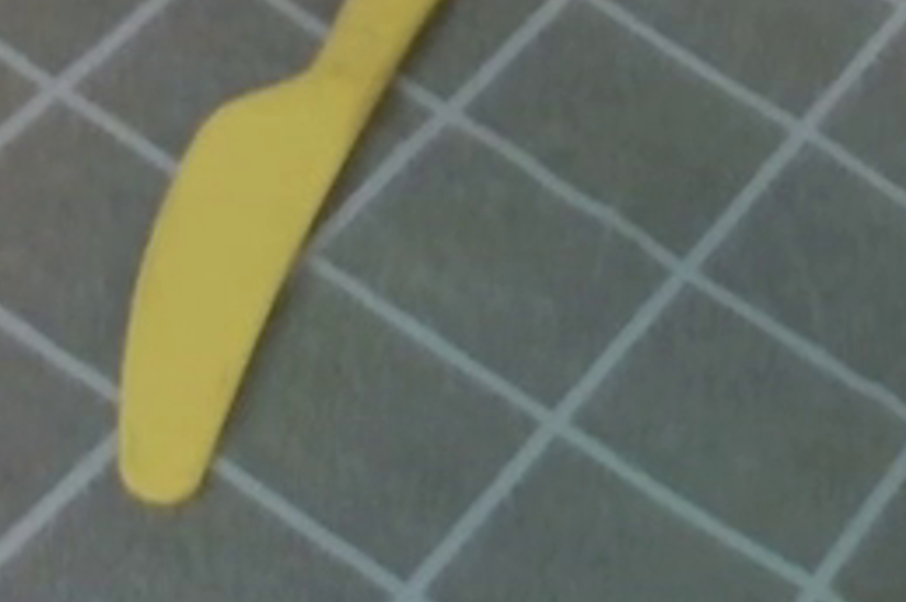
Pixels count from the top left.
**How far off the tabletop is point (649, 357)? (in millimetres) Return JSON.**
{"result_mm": 0}

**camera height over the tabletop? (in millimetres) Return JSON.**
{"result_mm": 272}

